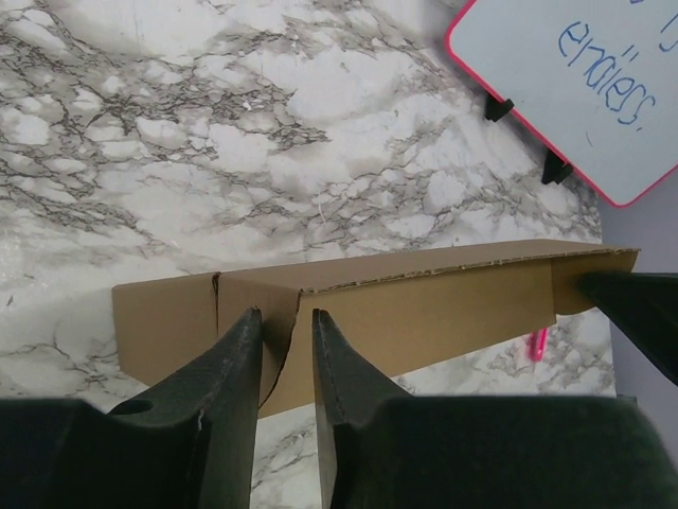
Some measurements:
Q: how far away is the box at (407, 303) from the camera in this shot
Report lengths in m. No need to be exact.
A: 0.24 m, roughly.
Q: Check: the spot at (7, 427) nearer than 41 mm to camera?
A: Yes.
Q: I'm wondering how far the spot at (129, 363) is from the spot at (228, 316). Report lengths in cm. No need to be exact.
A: 16 cm
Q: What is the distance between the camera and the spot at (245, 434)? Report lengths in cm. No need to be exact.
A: Around 11 cm.
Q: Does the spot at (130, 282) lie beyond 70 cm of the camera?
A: No.
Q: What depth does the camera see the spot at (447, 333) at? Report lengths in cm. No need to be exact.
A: The depth is 26 cm.
